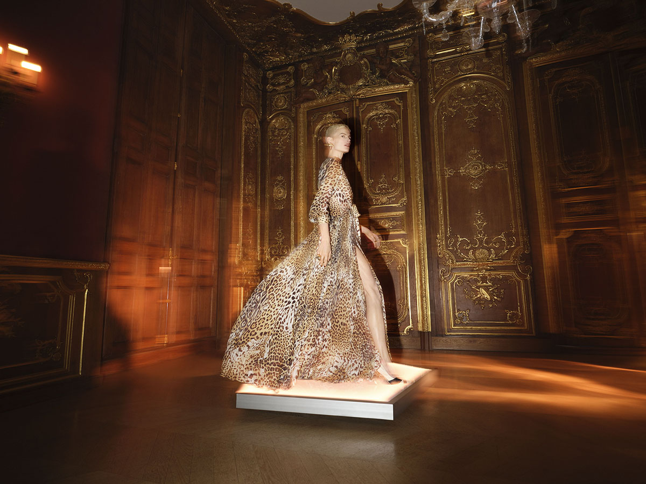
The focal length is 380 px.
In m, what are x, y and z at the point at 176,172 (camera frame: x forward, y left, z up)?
(4.24, 1.63, 0.78)

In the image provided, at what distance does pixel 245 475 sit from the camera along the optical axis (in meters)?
1.29

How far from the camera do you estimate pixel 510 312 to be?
178 inches

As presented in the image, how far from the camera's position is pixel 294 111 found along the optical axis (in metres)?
5.87

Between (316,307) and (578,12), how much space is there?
4.98 meters

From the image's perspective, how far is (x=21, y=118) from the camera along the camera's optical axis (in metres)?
2.31

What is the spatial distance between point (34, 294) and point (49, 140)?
1000 millimetres

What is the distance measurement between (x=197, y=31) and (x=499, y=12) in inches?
138

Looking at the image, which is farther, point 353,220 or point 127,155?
point 127,155

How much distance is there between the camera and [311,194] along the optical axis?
560cm

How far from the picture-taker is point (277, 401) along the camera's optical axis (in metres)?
1.98

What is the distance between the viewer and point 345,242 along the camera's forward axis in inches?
95.0

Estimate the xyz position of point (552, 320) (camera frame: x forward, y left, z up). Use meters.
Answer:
(4.36, -2.63, -0.90)

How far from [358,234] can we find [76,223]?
6.43 feet

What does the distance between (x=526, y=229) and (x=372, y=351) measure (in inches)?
128

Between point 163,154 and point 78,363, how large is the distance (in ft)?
7.67

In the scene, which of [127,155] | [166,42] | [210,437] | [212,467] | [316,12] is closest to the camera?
[212,467]

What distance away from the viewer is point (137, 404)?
2.22 metres

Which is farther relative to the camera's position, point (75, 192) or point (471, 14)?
point (471, 14)

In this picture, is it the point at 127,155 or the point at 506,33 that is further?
the point at 506,33

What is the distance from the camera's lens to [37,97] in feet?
7.93

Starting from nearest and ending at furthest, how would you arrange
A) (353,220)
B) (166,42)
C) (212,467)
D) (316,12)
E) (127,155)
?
1. (212,467)
2. (353,220)
3. (127,155)
4. (166,42)
5. (316,12)

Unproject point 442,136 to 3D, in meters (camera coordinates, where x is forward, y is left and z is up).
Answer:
(5.06, -1.59, 1.40)
